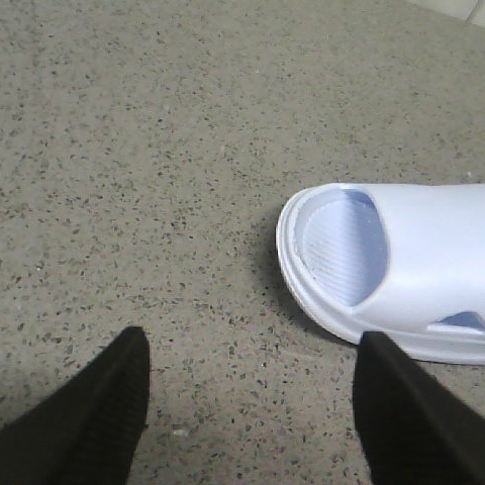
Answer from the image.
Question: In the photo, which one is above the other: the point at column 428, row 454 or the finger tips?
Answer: In the photo, the finger tips are above the point at column 428, row 454.

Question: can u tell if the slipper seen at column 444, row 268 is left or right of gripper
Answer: I'm going with right.

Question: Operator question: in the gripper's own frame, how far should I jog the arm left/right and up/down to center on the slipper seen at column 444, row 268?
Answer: Go 0.09 meters to the right and 0.03 meters down.

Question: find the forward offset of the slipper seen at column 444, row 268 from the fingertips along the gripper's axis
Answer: 0.11 meters.

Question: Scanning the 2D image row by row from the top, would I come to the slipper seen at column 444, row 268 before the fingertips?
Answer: Yes.

